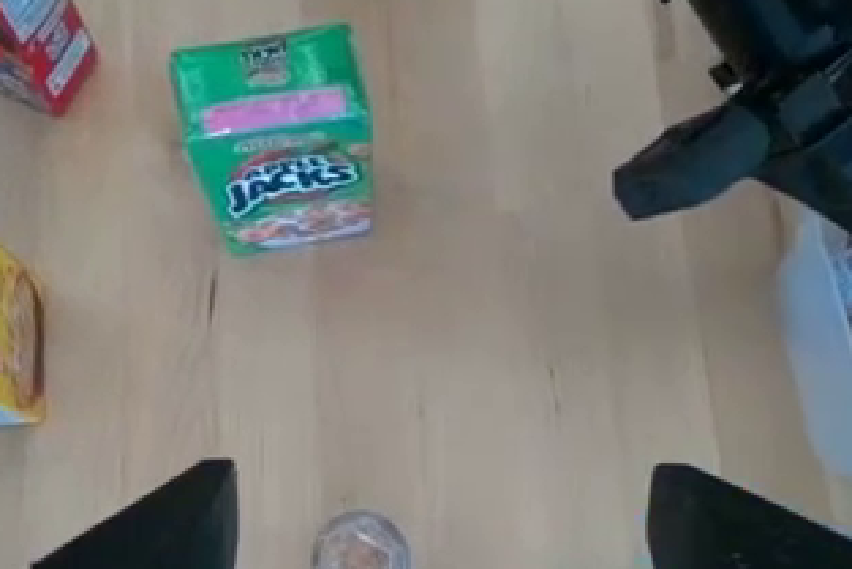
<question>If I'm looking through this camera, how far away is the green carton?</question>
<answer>33.1 centimetres.</answer>
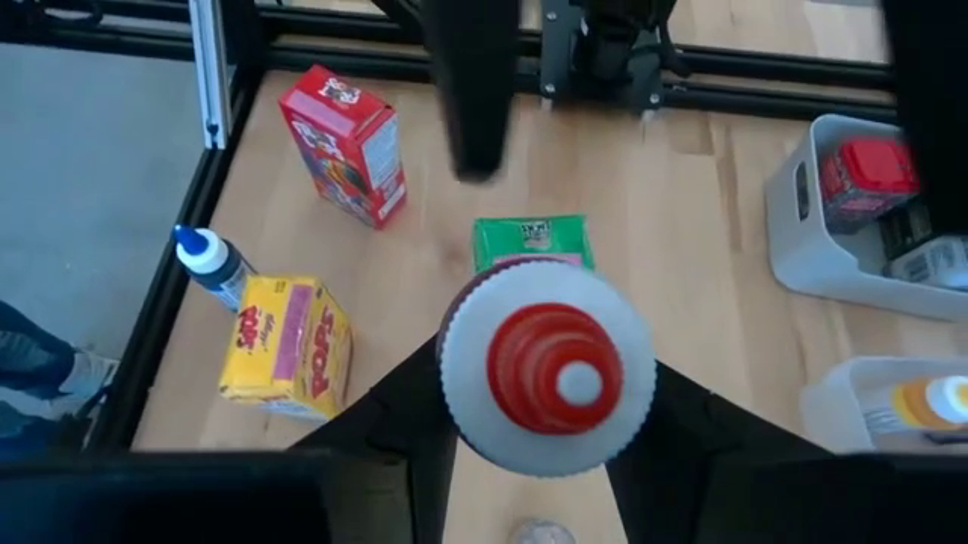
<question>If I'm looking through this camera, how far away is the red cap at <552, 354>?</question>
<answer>5.4 centimetres.</answer>
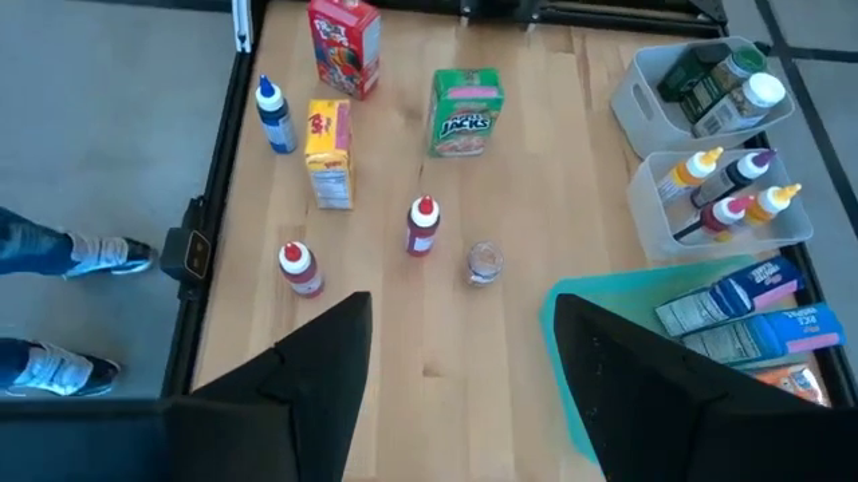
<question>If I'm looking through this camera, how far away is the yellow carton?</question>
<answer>43.0 centimetres.</answer>
